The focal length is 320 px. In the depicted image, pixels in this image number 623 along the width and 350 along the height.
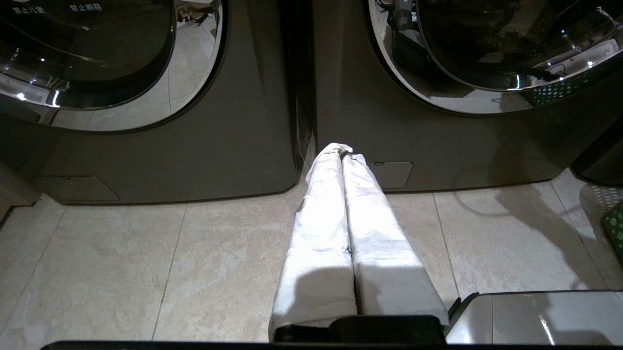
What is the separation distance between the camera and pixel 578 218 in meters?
0.795

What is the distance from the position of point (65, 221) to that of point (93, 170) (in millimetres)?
254

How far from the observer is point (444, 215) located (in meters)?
0.813

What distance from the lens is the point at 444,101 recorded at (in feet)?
1.890

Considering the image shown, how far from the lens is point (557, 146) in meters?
0.723

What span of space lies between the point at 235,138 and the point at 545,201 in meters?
0.816

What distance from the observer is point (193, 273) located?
0.749 m

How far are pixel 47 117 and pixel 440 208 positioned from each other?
0.879 m

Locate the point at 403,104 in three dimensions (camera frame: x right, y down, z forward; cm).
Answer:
(17.2, -14.3, 59.4)

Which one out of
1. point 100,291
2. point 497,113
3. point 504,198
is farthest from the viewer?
point 504,198

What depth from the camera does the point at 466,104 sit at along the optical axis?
0.581 meters

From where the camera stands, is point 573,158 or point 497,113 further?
point 573,158

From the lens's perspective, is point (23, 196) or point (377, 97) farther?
point (23, 196)

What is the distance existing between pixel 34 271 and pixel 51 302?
0.109 metres

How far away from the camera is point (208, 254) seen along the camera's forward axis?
2.547 feet

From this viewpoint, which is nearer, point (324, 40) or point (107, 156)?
point (324, 40)

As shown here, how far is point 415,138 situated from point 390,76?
0.601ft

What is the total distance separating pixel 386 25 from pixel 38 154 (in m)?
0.747

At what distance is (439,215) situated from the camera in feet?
2.670

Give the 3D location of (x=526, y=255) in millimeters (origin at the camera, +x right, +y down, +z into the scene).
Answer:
(510, 181, 742)

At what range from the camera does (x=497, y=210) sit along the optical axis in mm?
816

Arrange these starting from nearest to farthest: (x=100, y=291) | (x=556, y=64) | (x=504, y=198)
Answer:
1. (x=556, y=64)
2. (x=100, y=291)
3. (x=504, y=198)

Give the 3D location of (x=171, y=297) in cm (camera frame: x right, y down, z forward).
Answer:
(-32.8, 27.2, 71.6)
